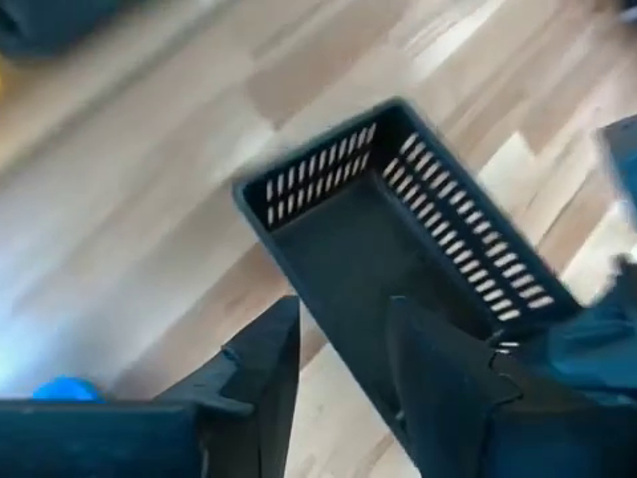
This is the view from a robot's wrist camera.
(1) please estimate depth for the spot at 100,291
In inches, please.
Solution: roughly 10.0in
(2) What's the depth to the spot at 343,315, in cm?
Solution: roughly 30.5cm
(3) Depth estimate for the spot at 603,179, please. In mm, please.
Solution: roughly 428mm
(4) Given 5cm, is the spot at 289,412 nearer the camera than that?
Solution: no
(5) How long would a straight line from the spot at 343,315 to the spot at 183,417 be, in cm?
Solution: roughly 27.5cm
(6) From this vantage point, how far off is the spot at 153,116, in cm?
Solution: roughly 26.2cm
